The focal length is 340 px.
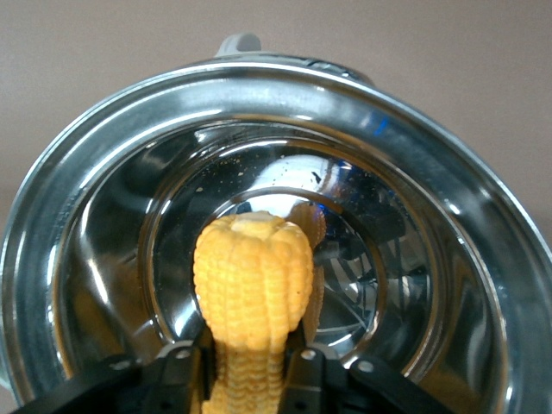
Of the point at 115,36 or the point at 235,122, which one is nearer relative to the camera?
the point at 235,122

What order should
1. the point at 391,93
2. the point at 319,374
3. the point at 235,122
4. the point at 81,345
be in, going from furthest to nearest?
the point at 391,93 → the point at 81,345 → the point at 235,122 → the point at 319,374

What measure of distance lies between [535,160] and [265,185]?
17.9 centimetres

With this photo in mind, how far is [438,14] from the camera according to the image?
0.215 meters

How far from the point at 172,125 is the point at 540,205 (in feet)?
0.781

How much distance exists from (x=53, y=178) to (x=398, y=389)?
151mm

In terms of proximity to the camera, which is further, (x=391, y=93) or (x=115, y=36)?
(x=115, y=36)

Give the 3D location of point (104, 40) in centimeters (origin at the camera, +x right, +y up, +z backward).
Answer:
(-14.0, 13.5, -26.7)

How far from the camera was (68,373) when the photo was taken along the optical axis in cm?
16.7

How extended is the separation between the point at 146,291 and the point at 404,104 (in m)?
0.177

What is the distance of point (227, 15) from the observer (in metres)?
0.244

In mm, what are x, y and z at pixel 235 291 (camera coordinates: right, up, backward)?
(-15, -30, -121)

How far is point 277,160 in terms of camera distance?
187 millimetres

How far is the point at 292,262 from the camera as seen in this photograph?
0.407 feet

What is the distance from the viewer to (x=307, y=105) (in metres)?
0.119

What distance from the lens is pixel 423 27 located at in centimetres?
21.9

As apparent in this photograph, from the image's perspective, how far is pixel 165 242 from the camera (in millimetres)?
206

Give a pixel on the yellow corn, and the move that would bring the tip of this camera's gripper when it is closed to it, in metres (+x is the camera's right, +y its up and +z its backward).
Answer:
(254, 267), offset (0.002, 0.038, 0.044)
